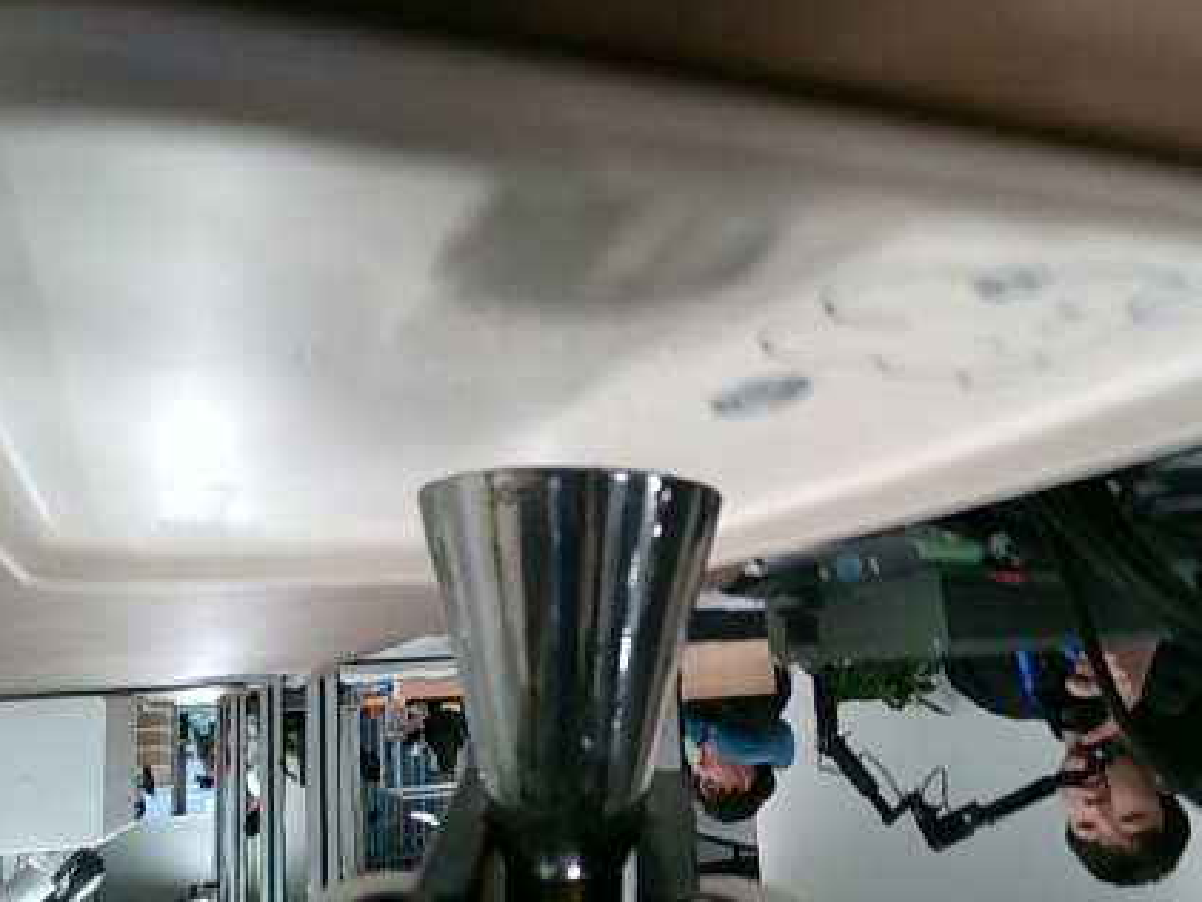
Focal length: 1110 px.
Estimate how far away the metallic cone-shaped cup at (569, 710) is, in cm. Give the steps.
True span ≈ 4.9 cm
Edge pixels: (569, 469), (569, 877)
Span in the image = 877 − 469 = 408 px
Distance from the camera = focal length × true span / span in the image = 1110 × 4.9 / 408 = 13.3 cm
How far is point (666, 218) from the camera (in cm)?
12.4
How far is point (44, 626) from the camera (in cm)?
64.3
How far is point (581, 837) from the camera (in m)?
0.133
